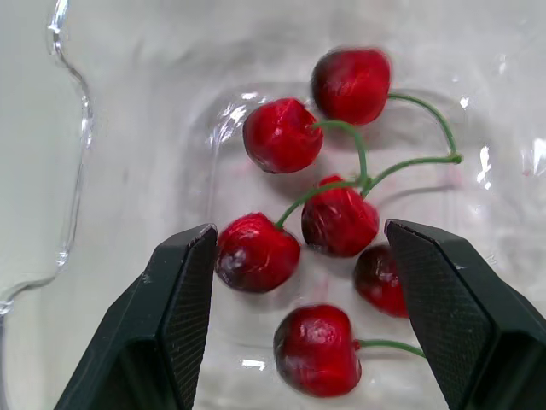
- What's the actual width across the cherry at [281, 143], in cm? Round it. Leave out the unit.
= 3
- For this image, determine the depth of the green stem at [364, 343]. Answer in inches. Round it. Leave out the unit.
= 5
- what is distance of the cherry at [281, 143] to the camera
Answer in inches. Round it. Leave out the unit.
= 5
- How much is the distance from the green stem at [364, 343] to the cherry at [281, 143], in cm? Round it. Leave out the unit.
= 8
